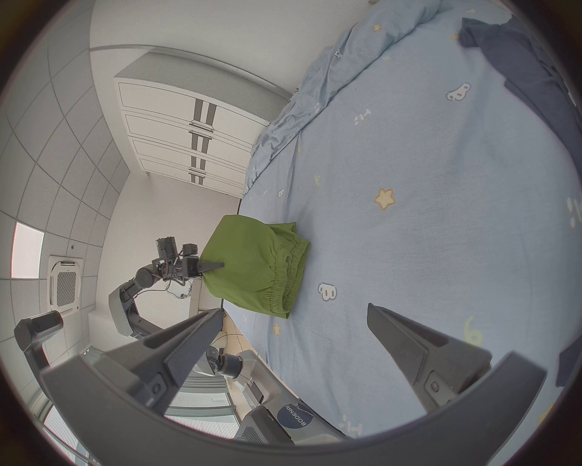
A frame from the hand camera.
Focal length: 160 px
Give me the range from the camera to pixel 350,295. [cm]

Roughly 25.2 cm

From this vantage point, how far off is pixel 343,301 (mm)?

Roughly 259 mm

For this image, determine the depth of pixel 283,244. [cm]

Roughly 37.5 cm

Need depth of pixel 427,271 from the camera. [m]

Roughly 0.157 m

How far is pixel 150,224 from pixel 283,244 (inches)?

Roughly 127.2 in

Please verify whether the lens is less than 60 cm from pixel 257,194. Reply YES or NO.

NO

